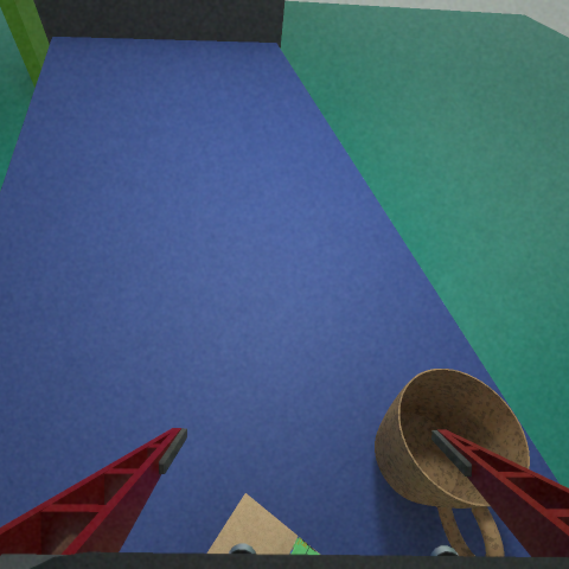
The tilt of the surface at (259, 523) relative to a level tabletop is 0 degrees.
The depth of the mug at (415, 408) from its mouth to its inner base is 7.6cm.
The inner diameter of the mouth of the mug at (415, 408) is 8.7cm.
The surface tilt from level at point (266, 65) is 0 degrees.
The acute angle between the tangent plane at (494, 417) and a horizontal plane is 86 degrees.
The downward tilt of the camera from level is 52 degrees.
